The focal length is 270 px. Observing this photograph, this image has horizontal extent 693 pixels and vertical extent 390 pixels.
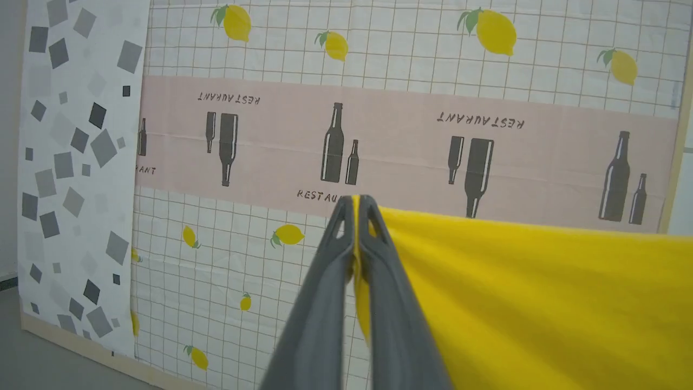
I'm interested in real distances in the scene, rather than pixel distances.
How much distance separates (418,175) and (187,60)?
2.097ft

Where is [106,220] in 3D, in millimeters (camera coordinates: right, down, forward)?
(-697, 104, 740)

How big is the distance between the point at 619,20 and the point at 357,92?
21.83 inches

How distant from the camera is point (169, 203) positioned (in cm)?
69.7

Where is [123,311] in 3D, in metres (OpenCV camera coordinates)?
(-0.665, 0.377, 0.754)

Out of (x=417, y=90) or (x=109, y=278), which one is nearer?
(x=417, y=90)

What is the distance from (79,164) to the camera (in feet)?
2.447

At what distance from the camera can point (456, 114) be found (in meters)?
0.564

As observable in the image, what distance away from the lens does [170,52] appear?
0.663 metres

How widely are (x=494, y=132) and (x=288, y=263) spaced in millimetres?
555

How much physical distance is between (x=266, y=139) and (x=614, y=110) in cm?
75.0

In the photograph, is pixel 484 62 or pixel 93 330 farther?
pixel 93 330

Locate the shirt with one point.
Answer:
[530, 298]

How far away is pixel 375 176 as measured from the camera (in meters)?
0.600

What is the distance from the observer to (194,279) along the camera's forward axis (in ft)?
2.297

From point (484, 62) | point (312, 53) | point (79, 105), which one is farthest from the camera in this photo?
point (79, 105)

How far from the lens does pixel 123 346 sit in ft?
2.522

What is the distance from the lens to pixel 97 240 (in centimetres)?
75.3
